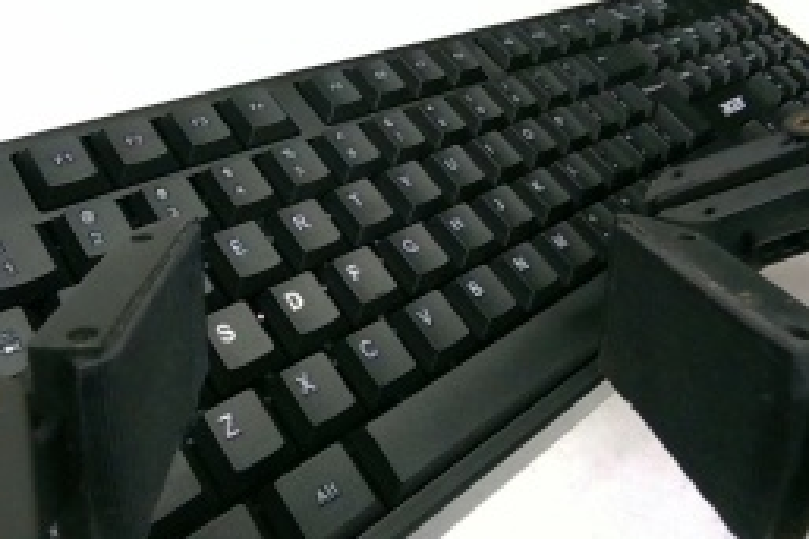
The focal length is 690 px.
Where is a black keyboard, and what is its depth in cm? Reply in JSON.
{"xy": [404, 181], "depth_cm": 19.8}
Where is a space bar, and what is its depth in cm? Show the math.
Pixel: (420, 436)
Edge pixels: (470, 359), (509, 417)
Size in the image = √((509 − 470)² + (417 − 359)²) = 70 px
Real size ≈ 1.6 cm
Depth = focal length × real size ÷ size in the image = 690 × 1.6 ÷ 70 = 15.8 cm
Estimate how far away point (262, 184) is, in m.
0.181
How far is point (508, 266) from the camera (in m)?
0.192
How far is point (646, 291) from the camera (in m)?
0.090
